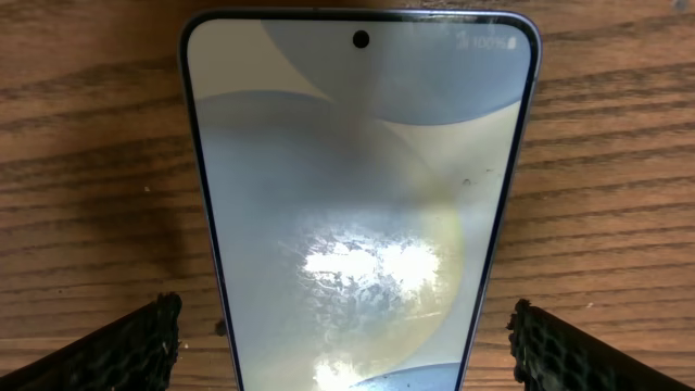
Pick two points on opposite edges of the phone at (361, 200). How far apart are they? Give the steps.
Physical size ~ 7.6 cm
Endpoints: (204, 200), (506, 200)
Apparent size = 506 - 204 = 302 px
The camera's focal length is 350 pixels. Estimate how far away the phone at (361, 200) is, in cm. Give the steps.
Distance = focal length * physical size / apparent size = 350 * 7.6 / 302 = 8.8 cm
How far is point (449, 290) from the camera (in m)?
0.10
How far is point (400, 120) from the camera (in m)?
0.08
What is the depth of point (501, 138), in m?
0.08
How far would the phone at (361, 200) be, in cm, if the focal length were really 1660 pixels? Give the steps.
Distance = focal length * physical size / apparent size = 1660 * 7.6 / 302 = 41.8 cm
